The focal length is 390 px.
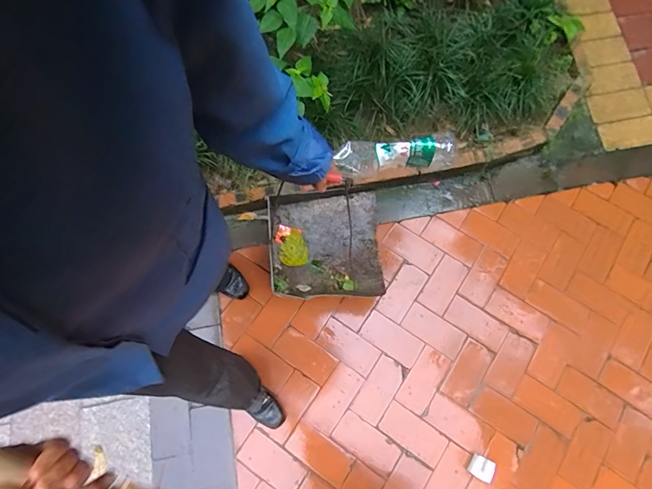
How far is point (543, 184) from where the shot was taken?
1.349 metres

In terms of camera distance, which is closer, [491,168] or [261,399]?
[261,399]

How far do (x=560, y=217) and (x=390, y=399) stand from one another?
2.671 feet

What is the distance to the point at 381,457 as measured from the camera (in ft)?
3.580

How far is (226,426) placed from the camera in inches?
44.09

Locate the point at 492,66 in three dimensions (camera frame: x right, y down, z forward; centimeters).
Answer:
(53.3, -57.2, 125.1)

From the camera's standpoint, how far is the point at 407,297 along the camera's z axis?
123.1 cm

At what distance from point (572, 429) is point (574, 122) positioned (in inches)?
39.50

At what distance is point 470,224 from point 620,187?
0.524 metres

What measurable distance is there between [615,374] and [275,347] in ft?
3.308

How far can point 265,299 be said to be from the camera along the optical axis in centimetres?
123.1

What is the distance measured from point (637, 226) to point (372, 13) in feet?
3.677

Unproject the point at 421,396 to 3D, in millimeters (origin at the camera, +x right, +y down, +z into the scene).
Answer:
(277, 443, 1136)

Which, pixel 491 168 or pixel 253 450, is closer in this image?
pixel 253 450

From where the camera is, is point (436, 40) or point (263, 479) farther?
point (436, 40)

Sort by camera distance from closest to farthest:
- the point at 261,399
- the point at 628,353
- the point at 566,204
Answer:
the point at 261,399
the point at 628,353
the point at 566,204

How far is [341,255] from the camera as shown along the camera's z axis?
117.7 centimetres

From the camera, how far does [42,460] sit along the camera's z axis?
348 millimetres

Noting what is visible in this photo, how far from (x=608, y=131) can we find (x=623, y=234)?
1.235ft

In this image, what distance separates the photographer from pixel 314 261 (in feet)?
3.838

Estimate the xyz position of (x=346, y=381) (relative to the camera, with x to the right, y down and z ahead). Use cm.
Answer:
(6.0, 40.6, 115.4)

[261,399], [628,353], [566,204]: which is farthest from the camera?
[566,204]

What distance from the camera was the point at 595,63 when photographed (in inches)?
57.19
